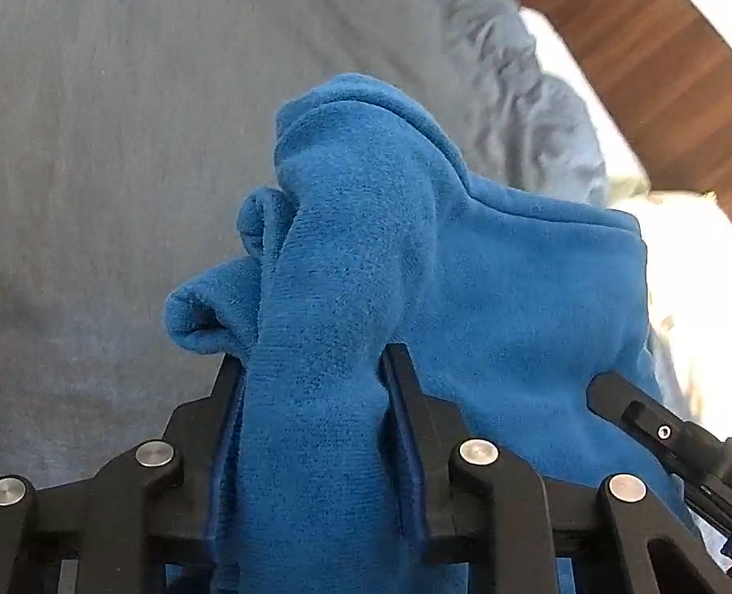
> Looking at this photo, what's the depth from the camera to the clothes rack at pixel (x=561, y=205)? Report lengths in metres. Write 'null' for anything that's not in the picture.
null
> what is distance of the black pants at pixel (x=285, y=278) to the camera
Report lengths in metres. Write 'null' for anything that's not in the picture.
null
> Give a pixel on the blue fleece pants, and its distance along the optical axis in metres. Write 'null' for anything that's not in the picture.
(x=403, y=299), 0.117 m
